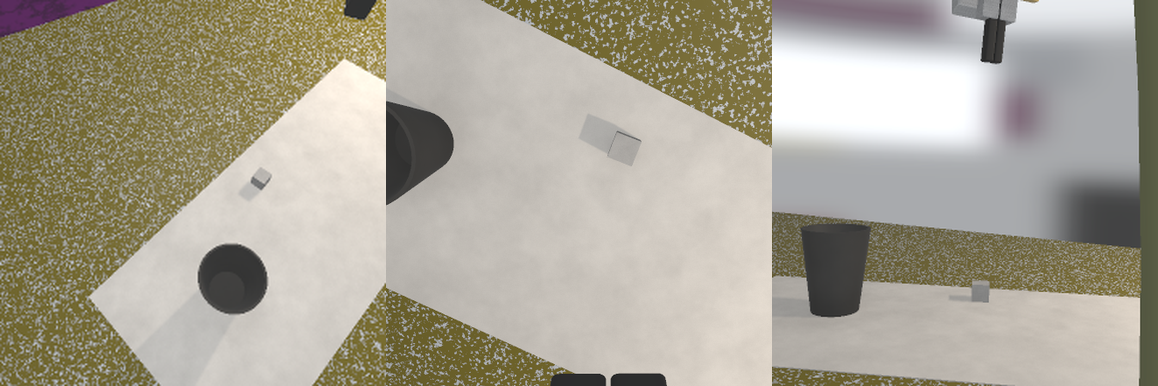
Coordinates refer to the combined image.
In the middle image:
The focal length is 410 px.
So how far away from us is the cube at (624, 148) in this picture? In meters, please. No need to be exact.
About 0.37 m from the camera.
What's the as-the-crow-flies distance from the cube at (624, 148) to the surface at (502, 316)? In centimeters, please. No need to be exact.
Estimated: 22 cm.
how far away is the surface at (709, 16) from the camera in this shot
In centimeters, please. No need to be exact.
The depth is 37 cm.
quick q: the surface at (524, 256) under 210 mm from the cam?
no
